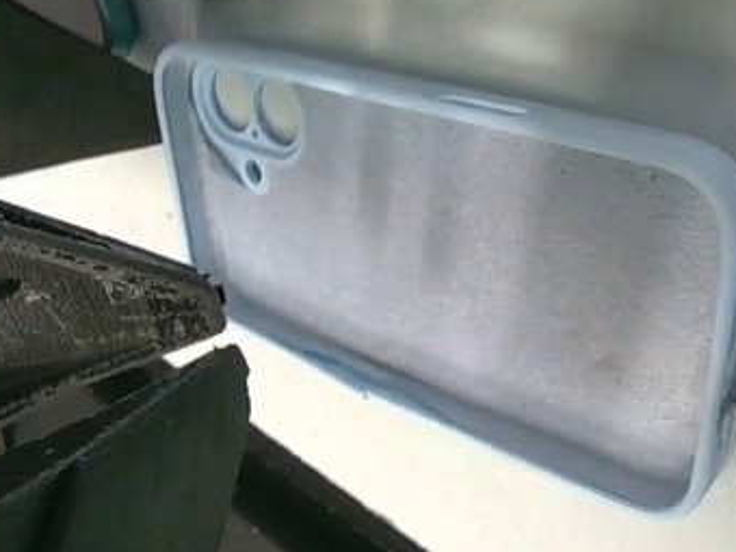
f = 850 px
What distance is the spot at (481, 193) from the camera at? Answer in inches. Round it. around 7 inches
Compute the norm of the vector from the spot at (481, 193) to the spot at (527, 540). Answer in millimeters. around 87 millimeters
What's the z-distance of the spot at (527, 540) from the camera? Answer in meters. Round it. around 0.20 meters
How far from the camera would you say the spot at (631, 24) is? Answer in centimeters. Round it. around 14 centimeters
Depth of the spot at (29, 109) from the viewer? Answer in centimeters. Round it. around 22 centimeters
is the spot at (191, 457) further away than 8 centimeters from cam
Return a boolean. true
